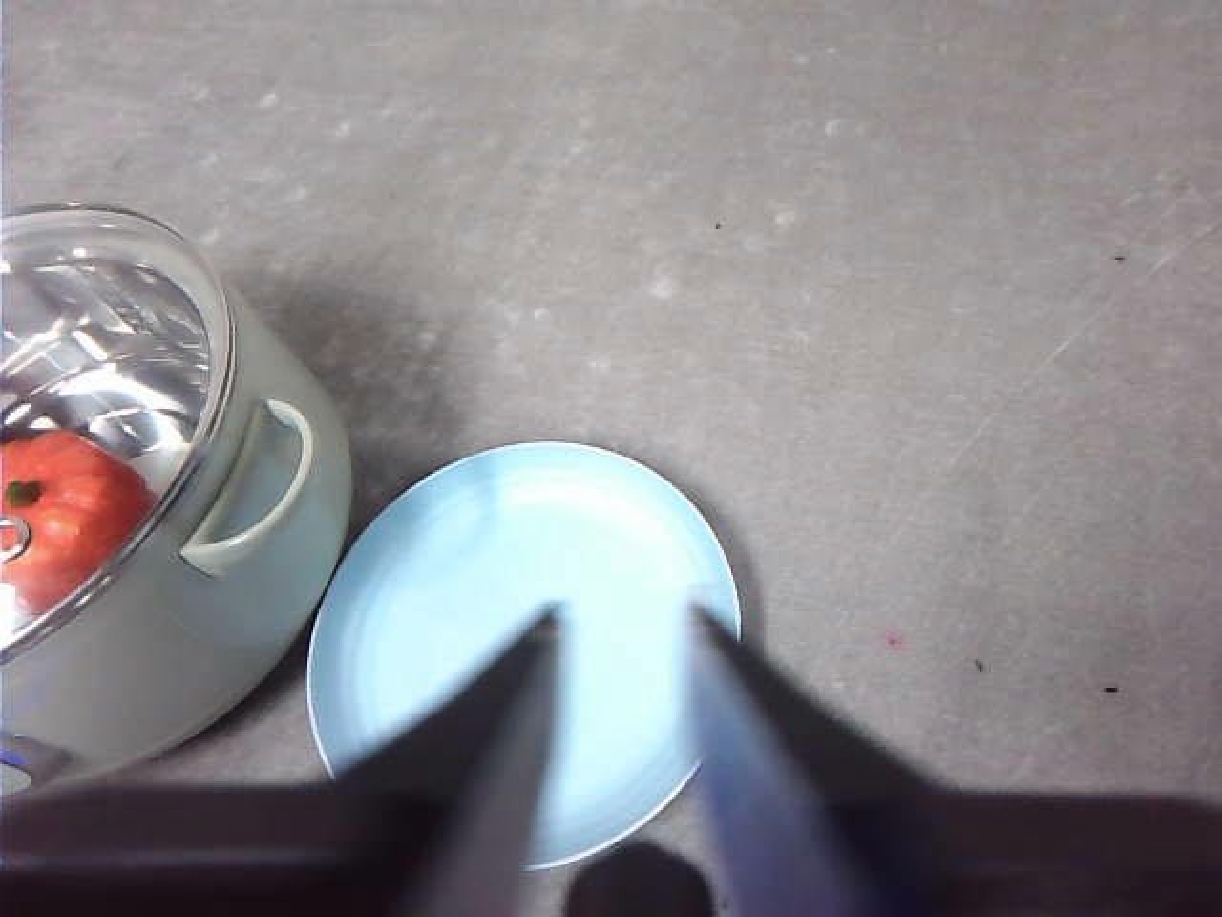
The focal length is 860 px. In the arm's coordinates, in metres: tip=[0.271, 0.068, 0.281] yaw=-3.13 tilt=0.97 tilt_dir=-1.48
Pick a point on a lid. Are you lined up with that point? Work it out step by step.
Lid: pixel (117, 348)
Going straight down, the gripper lands at: (689, 881)
Gap right in the picture ≈ -0.285 m
Gap up in the picture ≈ 0.243 m
Picture right, in the arm's axes = (cos(yaw), sin(yaw)) = (cos(-3.13), sin(-3.13)) = (-1.000, -0.012)
Picture up, in the arm's axes = (-sin(yaw), cos(yaw)) = (0.012, -1.000)
Move = gap right × picture right + gap up × picture up = -0.285 × (-1.000, -0.012) + 0.243 × (0.012, -1.000) = (0.288, -0.240) m
Target = tip + move = (0.271, 0.068) + (0.288, -0.240) = (0.559, -0.172) m
Distance to move = √(0.288² + (-0.240)²) = 0.375 m
Lined up (within 0.02 m)? 0.375 ≥ 0.02, so no
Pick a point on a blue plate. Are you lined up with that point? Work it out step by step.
Blue plate: pixel (516, 530)
Going straight down, the gripper lands at: (689, 881)
Gap right in the picture ≈ -0.082 m
Gap up in the picture ≈ 0.163 m
Picture right, in the arm's axes = (cos(yaw), sin(yaw)) = (cos(-3.13), sin(-3.13)) = (-1.000, -0.012)
Picture up, in the arm's axes = (-sin(yaw), cos(yaw)) = (0.012, -1.000)
Move = gap right × picture right + gap up × picture up = -0.082 × (-1.000, -0.012) + 0.163 × (0.012, -1.000) = (0.084, -0.162) m
Target = tip + move = (0.271, 0.068) + (0.084, -0.162) = (0.355, -0.094) m
Distance to move = √(0.084² + (-0.162)²) = 0.182 m
Lined up (within 0.02 m)? 0.182 ≥ 0.02, so no
